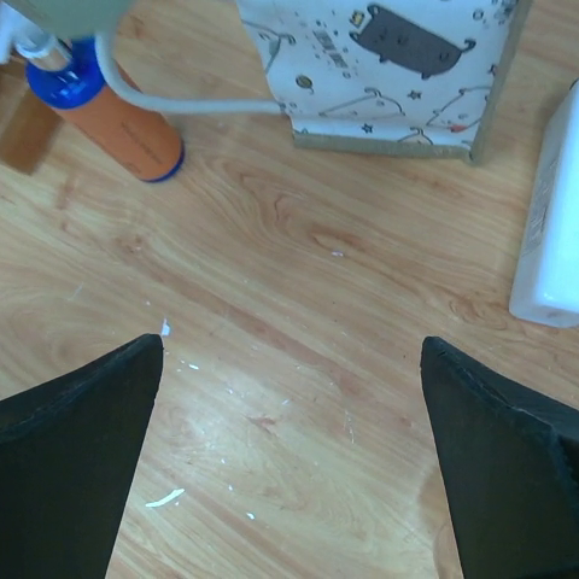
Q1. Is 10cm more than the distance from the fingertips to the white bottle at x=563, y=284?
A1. no

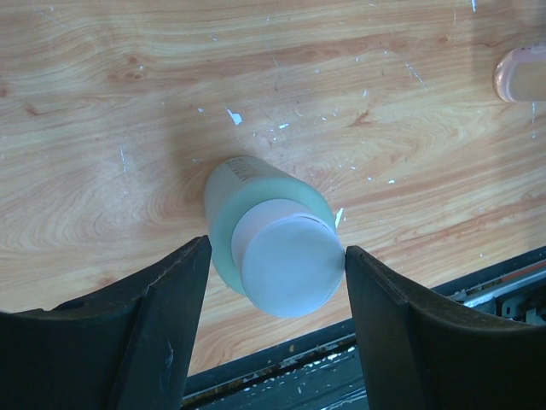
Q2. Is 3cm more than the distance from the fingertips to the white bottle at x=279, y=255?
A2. yes

